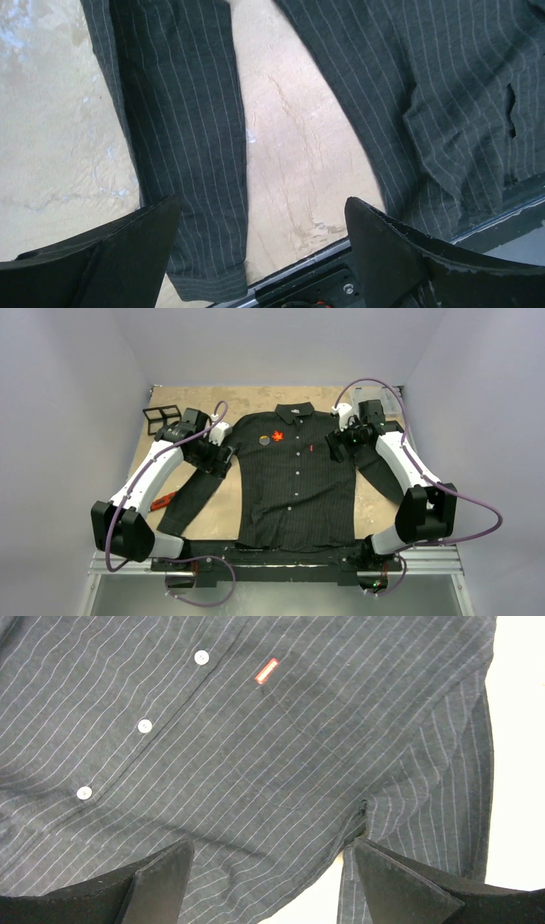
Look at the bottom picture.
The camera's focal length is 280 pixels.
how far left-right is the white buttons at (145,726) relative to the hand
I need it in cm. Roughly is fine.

To line the gripper up with the white buttons at (145,726), it needs to move 12 centimeters left.

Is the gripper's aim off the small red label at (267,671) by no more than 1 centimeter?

no

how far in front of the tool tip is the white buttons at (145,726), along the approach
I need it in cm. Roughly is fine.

The gripper's remaining advance to be level with the white buttons at (145,726) is 14 centimeters.

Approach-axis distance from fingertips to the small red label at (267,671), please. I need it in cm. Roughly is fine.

The fingertips would draw level with the small red label at (267,671) after a forward move of 16 centimeters.

